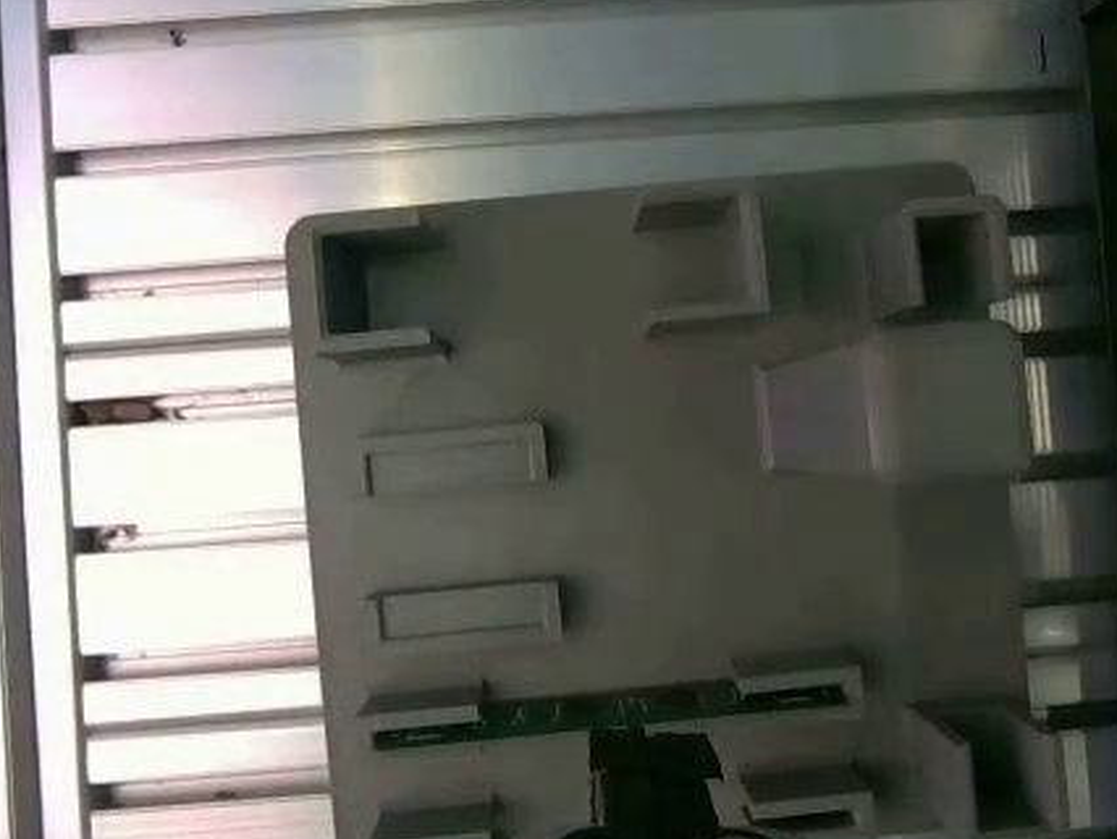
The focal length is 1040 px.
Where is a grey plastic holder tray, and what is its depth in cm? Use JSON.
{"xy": [562, 549], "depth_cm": 31.7}
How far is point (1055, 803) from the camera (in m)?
0.283
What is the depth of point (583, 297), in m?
0.321
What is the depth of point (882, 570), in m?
0.321
